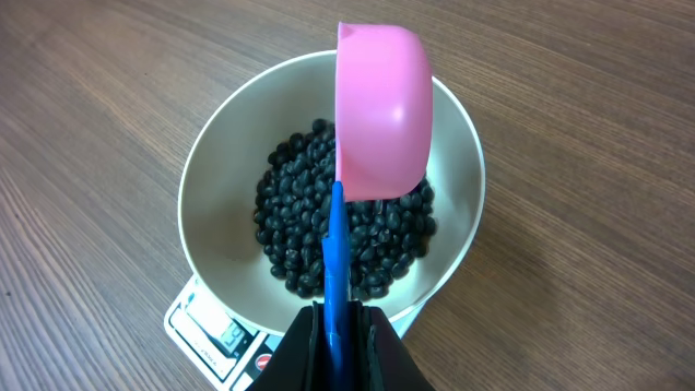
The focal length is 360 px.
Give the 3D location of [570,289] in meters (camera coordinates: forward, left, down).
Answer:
(0.238, -0.150, 0.064)

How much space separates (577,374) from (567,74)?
0.753 feet

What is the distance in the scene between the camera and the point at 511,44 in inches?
12.52

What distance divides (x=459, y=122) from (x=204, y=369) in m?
0.24

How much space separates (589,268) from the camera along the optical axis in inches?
9.48

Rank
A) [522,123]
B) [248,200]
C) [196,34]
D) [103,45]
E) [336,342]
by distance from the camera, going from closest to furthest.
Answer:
1. [336,342]
2. [248,200]
3. [522,123]
4. [196,34]
5. [103,45]

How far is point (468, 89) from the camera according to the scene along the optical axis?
31.0 cm

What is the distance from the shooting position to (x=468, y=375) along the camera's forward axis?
23.2 centimetres

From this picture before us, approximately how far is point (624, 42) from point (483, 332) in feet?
0.88

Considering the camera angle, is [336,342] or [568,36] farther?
[568,36]

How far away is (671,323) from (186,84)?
1.498 ft

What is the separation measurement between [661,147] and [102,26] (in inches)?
24.08

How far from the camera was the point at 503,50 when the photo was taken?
1.041ft

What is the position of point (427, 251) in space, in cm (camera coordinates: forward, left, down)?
(22.1, -5.0, 3.5)

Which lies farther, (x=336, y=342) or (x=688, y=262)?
(x=688, y=262)

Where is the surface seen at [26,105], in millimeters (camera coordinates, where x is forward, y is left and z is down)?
(425, 392, -110)

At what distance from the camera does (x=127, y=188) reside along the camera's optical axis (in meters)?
0.35

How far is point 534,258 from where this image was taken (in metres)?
0.25

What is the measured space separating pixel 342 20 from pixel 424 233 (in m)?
0.26

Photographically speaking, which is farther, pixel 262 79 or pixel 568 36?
pixel 568 36

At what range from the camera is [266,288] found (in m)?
0.21

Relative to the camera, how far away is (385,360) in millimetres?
65

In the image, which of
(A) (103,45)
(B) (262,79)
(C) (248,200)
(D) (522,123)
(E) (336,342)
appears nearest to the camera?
(E) (336,342)
